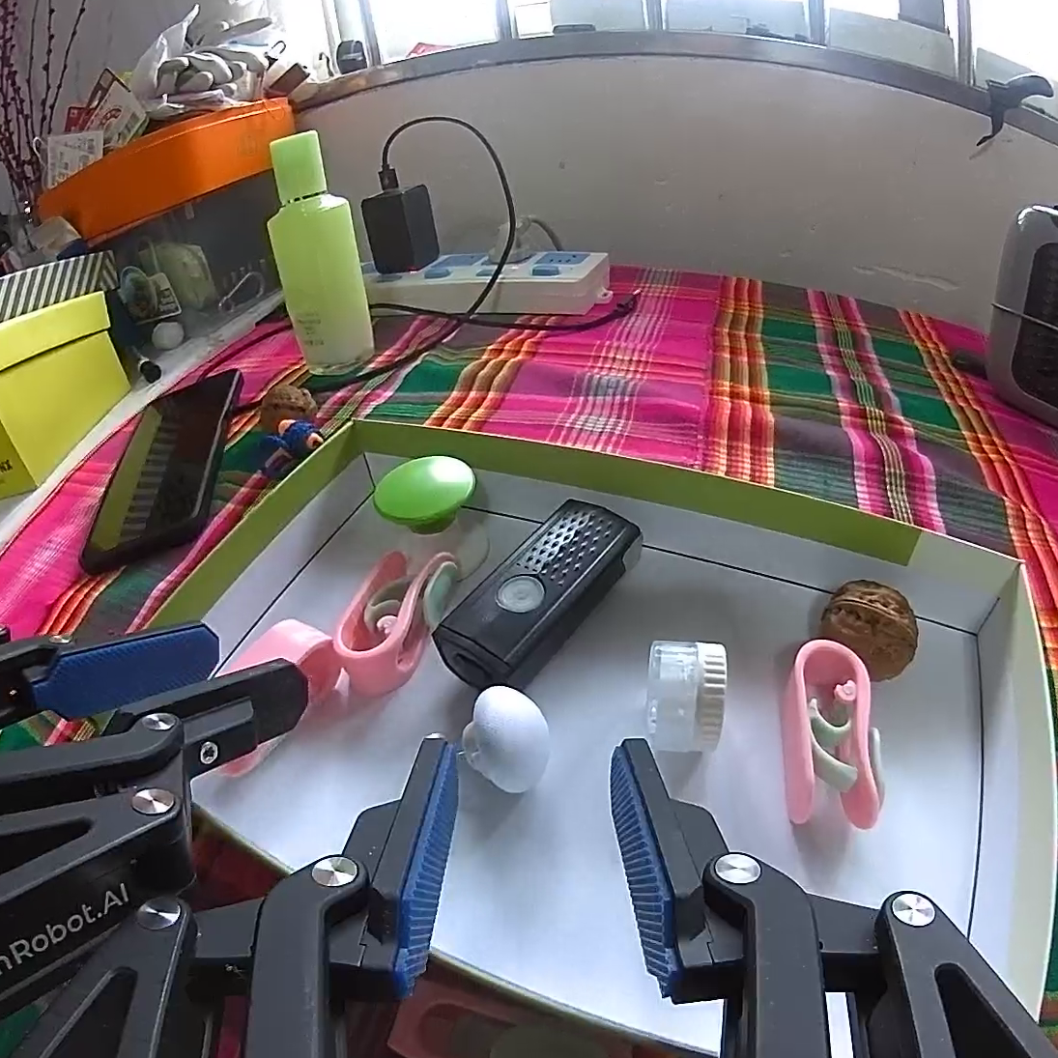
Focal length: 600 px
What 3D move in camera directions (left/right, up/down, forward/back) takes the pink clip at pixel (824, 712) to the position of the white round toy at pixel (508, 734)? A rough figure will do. 3 inches left, 0 inches down and 0 inches back
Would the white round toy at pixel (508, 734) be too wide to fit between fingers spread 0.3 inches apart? yes
